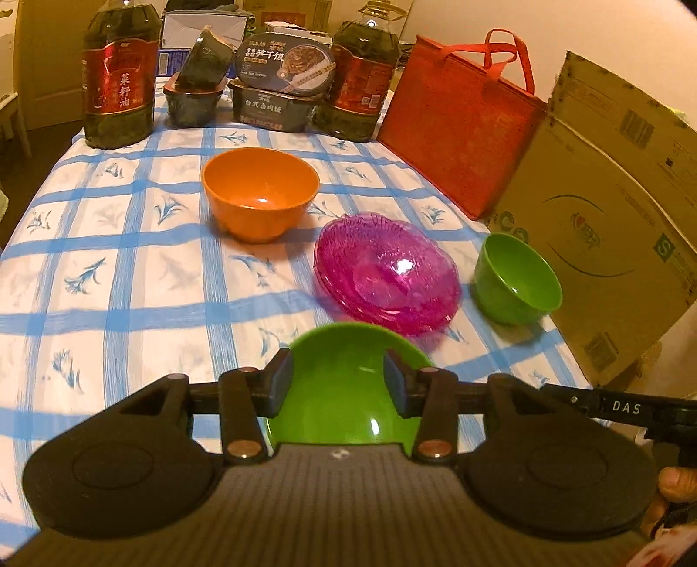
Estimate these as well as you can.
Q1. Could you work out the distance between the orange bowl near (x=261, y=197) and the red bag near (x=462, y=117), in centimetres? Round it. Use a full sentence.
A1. The segment joining the orange bowl near (x=261, y=197) and the red bag near (x=462, y=117) has a length of 42 cm.

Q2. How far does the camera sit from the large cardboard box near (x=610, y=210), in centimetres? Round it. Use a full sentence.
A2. The large cardboard box near (x=610, y=210) is at a depth of 35 cm.

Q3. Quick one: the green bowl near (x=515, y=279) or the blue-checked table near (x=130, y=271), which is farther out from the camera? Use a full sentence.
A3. Between the blue-checked table near (x=130, y=271) and the green bowl near (x=515, y=279), the greater distance from the camera belongs to the green bowl.

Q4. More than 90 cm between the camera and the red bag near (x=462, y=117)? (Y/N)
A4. N

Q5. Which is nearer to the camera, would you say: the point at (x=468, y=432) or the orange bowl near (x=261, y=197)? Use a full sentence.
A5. Weighing the point at (x=468, y=432) against the orange bowl near (x=261, y=197) for camera distance, the nearer is the point at (x=468, y=432).

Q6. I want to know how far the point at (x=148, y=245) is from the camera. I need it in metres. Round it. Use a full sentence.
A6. The range from the camera to the point at (x=148, y=245) is 0.35 m.

